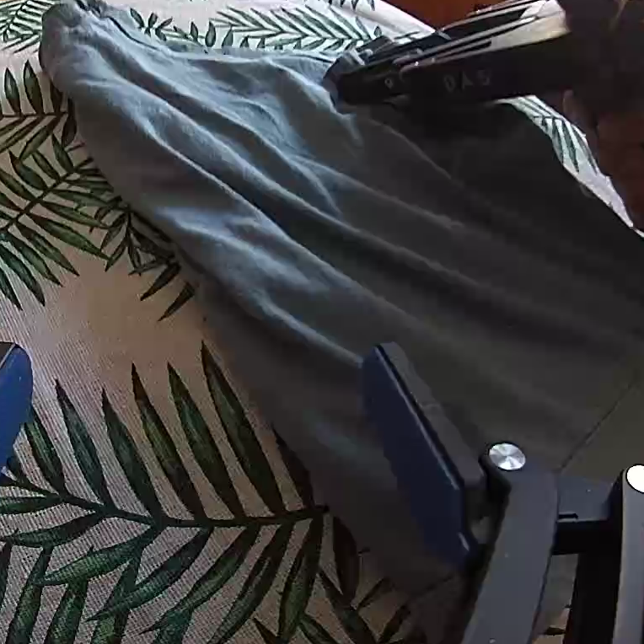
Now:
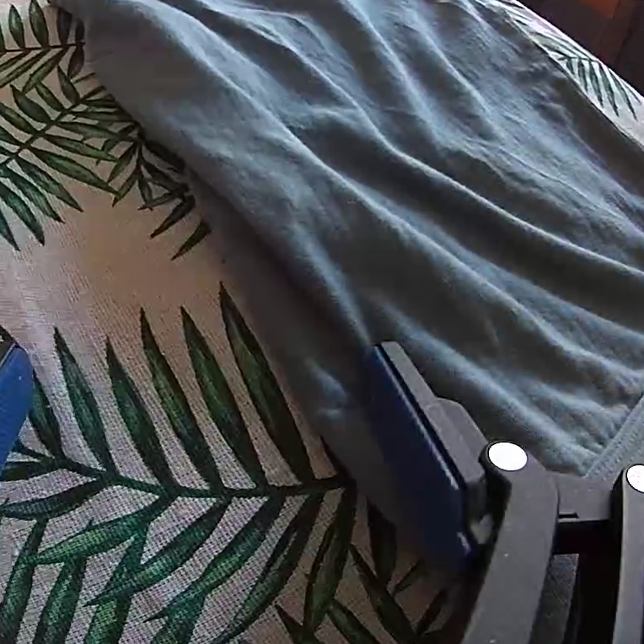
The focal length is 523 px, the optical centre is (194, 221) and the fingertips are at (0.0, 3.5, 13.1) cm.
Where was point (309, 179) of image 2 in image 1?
[280, 249]
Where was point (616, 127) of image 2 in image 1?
[577, 183]
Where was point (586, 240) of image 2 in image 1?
[540, 297]
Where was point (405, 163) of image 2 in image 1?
[365, 232]
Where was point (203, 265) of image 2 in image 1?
[187, 325]
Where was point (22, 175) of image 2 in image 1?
[22, 240]
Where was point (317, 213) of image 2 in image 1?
[288, 280]
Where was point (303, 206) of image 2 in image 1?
[275, 273]
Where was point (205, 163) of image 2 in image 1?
[188, 235]
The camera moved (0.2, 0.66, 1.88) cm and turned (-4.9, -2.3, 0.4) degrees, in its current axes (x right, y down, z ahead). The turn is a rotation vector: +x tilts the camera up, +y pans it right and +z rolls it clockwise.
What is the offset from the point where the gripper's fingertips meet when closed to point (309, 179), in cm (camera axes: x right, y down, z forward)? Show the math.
Same point in image 1: (280, 249)
Lens distortion: small
Without the rotation = (280, 249) rotated by (4.9, 2.3, -0.4) degrees = (302, 204)
Disparity in y = 204 − 179 = 25 px
Pixels from centre = 204 − 221 = -17 px
Depth = (focal length × move down − pixels from centre × move ahead) / disparity = (523 × 0.66 − (-17) × 1.88) / 25 = (345.18 − (-31.96)) / 25 = 377.14 / 25 = 15.1 cm
Right of the camera = (x − centre x) × depth / focal length = (309 − 194) × 15.1 / 523 = 3.3 cm
Down from the camera = (y − centre y) × depth / focal length = (179 − 221) × 15.1 / 523 = -1.2 cm
Offset = (right, down, depth) − fingertips = (3.3, -1.2, 15.1) − (0.0, 3.5, 13.1) = (3.3, -4.7, 2.0) cm
If I closed now, would that point be between the fingertips? no
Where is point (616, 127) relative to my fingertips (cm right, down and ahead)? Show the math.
Same point in image 1: (577, 183)
Lens distortion: too large to triangulate
Estimated depth ≈ 17.4 cm
Right of the camera ≈ 18.9 cm
Down from the camera ≈ -4.2 cm
Offset = (right, down, depth) − fingertips = (18.9, -4.2, 17.4) − (0.0, 3.5, 13.1) = (18.9, -7.7, 4.3) cm
If I closed now, would that point be between the fingertips? no
